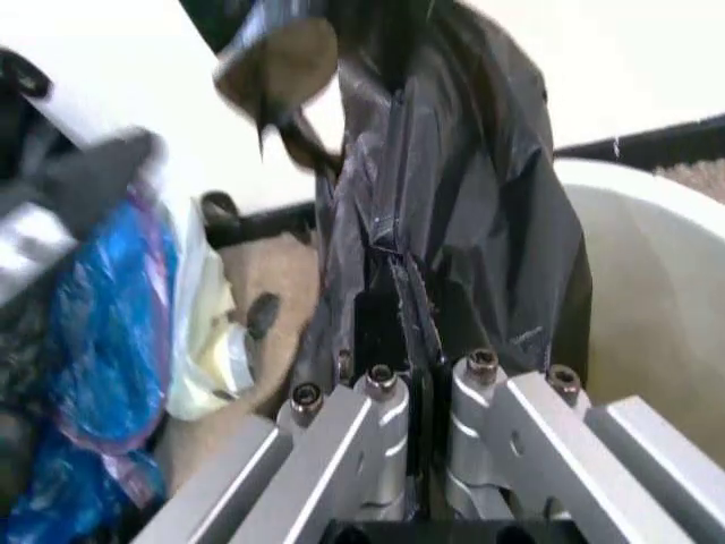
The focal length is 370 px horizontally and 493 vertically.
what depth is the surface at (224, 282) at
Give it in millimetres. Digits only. 617
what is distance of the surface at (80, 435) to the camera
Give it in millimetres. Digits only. 486
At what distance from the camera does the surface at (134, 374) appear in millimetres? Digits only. 499
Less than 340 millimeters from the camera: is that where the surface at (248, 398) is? No.
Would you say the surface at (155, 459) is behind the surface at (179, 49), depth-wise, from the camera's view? Yes.
